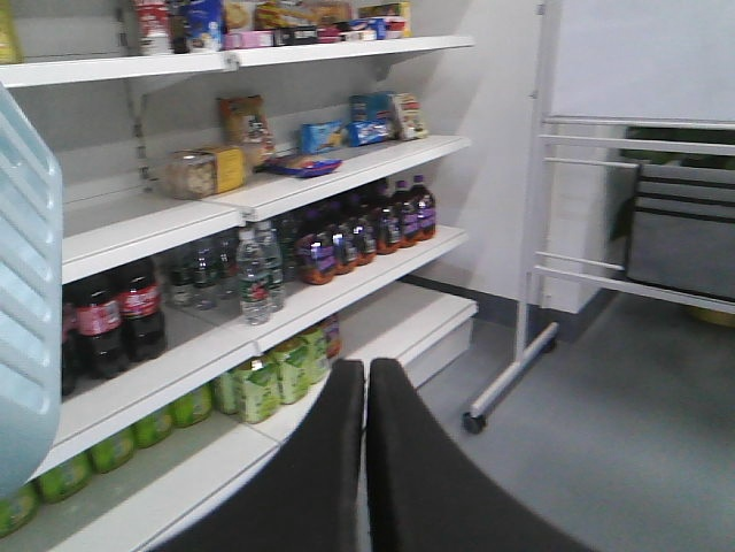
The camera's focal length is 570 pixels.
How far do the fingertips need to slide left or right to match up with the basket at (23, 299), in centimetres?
Should be 12.2cm to the left.
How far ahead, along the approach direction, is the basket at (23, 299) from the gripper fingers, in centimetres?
Approximately 8.7cm.
